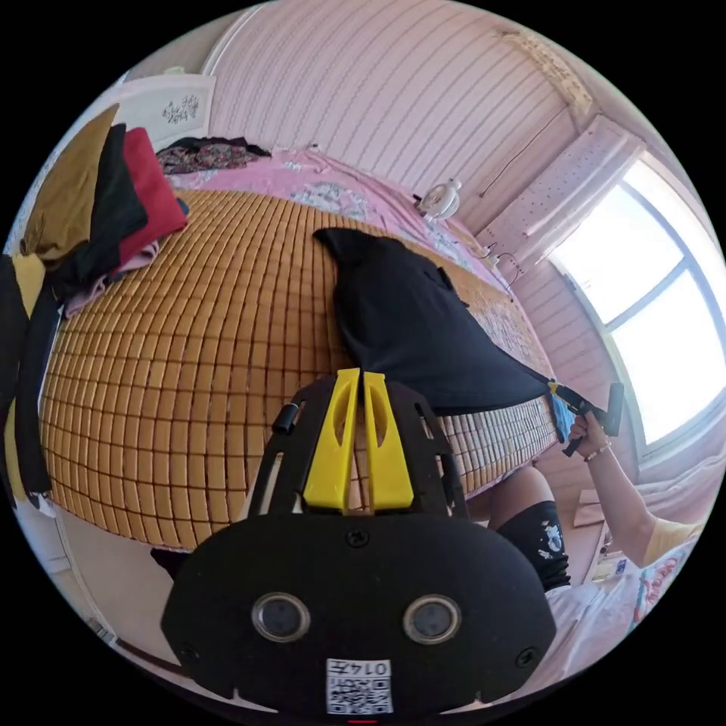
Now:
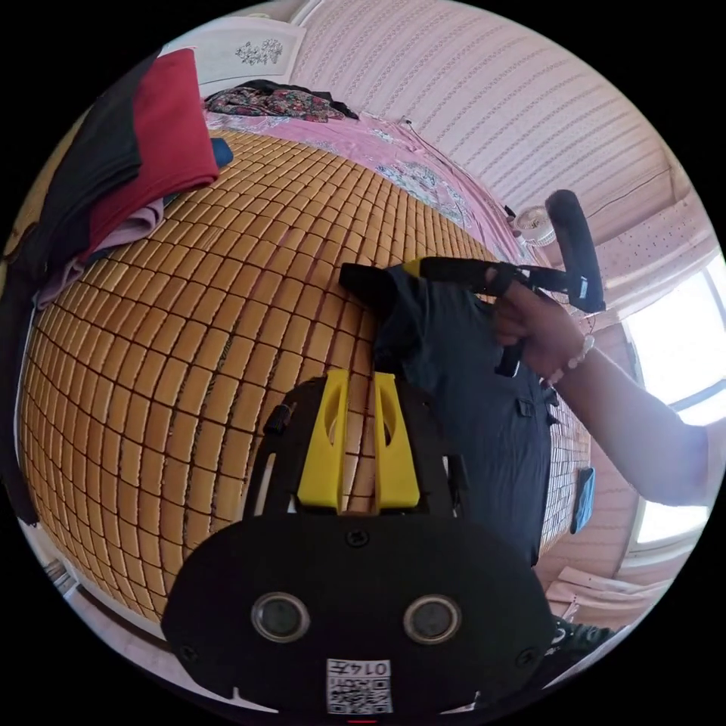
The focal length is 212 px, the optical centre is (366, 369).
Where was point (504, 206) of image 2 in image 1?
[412, 195]
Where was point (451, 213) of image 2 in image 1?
[353, 213]
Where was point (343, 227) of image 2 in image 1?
[269, 240]
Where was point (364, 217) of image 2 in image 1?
[282, 232]
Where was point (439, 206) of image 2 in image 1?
[342, 211]
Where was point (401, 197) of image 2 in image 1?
[309, 212]
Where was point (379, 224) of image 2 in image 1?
[293, 234]
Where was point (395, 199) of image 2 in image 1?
[304, 215]
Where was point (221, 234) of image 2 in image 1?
[196, 258]
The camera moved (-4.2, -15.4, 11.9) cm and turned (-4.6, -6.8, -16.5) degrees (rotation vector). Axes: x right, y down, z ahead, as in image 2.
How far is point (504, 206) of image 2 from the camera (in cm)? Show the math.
Match in image 1: (412, 195)
Lens distortion: too large to triangulate
Depth ≈ 89.9 cm
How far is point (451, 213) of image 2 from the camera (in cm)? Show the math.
Match in image 1: (353, 213)
Lens distortion: too large to triangulate
Depth ≈ 47.3 cm
